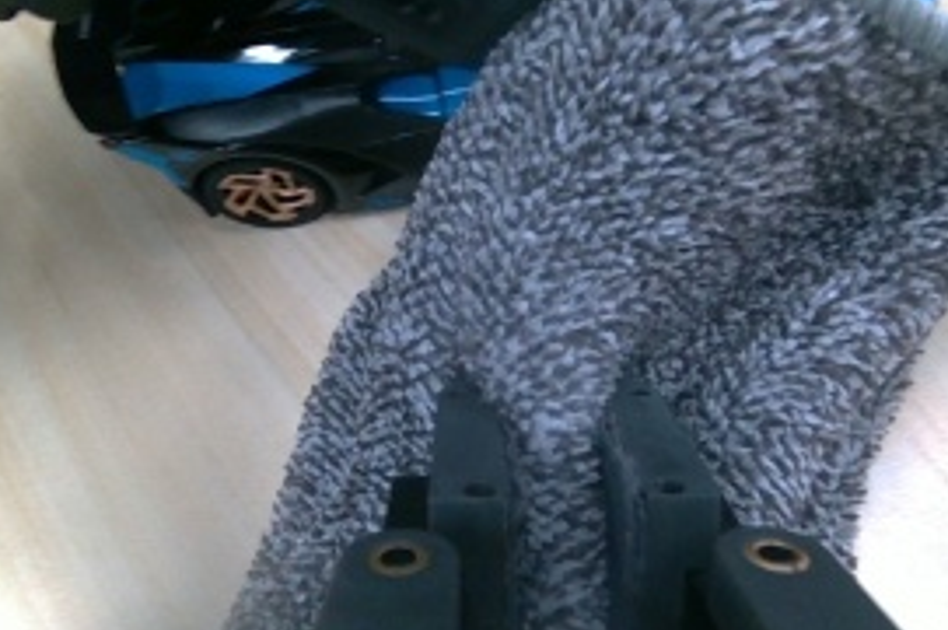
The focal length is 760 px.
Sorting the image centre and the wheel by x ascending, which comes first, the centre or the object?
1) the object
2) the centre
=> 1) the object
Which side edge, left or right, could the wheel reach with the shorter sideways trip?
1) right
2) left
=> 2) left
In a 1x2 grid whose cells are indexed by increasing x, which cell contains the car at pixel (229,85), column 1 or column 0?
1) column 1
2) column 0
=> 2) column 0
